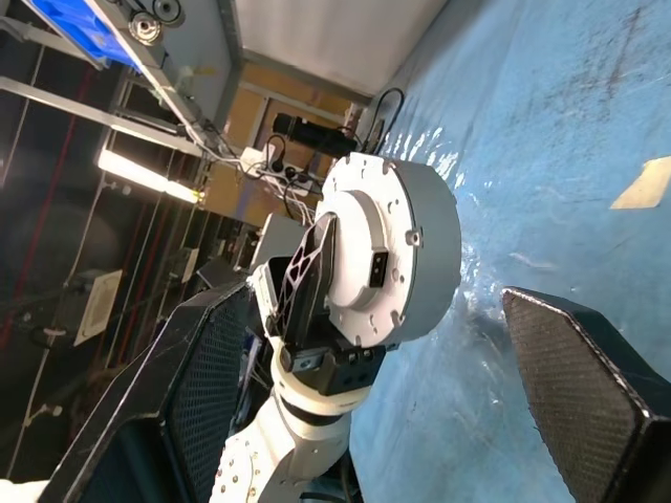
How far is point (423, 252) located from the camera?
0.512 ft

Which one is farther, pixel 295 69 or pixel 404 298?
pixel 295 69

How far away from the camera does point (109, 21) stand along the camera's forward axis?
0.486 metres

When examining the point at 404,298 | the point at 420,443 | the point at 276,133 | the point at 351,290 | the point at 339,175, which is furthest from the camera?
the point at 276,133

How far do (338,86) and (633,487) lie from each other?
1341mm

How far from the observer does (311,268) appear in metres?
0.199

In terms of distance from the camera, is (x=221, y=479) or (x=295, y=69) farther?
(x=295, y=69)

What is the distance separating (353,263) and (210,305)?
0.332 feet

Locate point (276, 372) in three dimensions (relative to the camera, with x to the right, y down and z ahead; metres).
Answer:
(-0.035, 0.070, 0.248)

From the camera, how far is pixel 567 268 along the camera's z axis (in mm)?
221

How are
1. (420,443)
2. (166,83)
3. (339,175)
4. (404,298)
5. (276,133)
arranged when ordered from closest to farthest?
(404,298), (339,175), (420,443), (166,83), (276,133)

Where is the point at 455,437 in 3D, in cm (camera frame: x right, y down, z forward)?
(7.8, 11.7, 26.5)

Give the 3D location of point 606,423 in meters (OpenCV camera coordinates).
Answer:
(0.043, 0.027, 0.065)

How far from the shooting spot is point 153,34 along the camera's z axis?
1.577ft

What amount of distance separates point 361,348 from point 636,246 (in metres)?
0.141

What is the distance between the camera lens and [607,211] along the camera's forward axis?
20.8 cm

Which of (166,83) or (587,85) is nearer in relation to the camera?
(587,85)

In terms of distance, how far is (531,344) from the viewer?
0.304 ft

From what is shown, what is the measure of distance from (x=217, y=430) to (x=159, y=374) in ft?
0.070

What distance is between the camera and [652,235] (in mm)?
179

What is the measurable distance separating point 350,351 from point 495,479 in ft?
0.333

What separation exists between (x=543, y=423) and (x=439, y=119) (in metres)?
0.521

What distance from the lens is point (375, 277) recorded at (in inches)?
6.65
